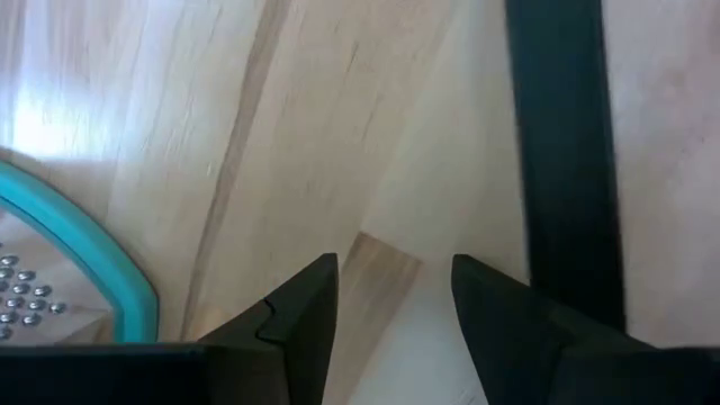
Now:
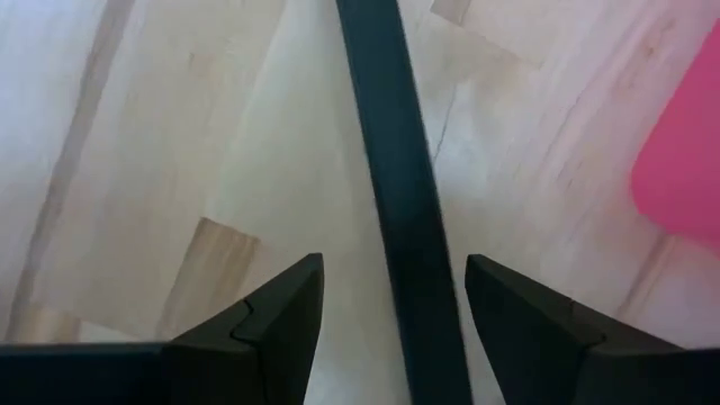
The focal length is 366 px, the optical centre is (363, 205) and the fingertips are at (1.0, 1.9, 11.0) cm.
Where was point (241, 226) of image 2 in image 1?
[401, 245]
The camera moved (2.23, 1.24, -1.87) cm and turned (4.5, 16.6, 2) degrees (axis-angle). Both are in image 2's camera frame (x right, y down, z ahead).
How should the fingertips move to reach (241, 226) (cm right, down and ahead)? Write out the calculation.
Same point in image 1: (401, 245)
Lens distortion: small
Without the rotation = (401, 245) rotated by (-4.5, -16.6, -2) degrees = (296, 276)
Disparity in x = 296 - 241 = 55 px
Pixels from centre = 296 - 363 = -67 px
Depth = (focal length * move right - pixels from centre * move ahead) / disparity = (366 * 2.23 - (-67) * (-1.87)) / 55 = (816.18 - 125.29) / 55 = 690.89 / 55 = 12.6 cm
Right of the camera = (x - centre x) * depth / focal length = (241 - 363) * 12.6 / 366 = -4.2 cm
Down from the camera = (y - centre y) * depth / focal length = (226 - 205) * 12.6 / 366 = 0.7 cm
From the fingertips = (right, down, depth) - fingertips = (-4.2, 0.7, 12.6) - (1.0, 1.9, 11.0) = (-5.2, -1.2, 1.6) cm
Is that point where the fingertips would close? no
